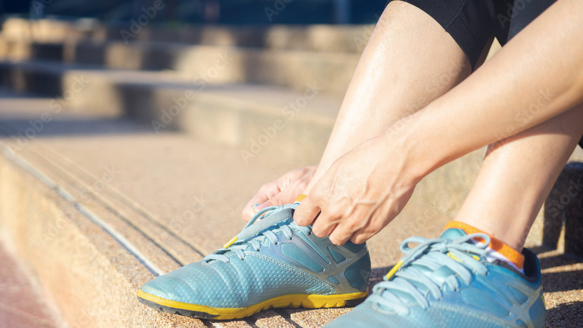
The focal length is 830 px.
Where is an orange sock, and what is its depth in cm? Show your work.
Pixel: (494, 247)
Opposite edges: (450, 221), (524, 265)
Size in the image = sqrt((524 - 450)^2 + (265 - 221)^2) = 86 px
Actual size: about 9.3 cm
Depth = focal length * actual size / size in the image = 830 * 9.3 / 86 = 89.8 cm
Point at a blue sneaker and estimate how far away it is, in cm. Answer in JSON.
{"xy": [436, 312], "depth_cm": 86.9}
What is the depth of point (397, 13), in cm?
102.6
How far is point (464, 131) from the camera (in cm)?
87.1
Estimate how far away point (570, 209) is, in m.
1.243
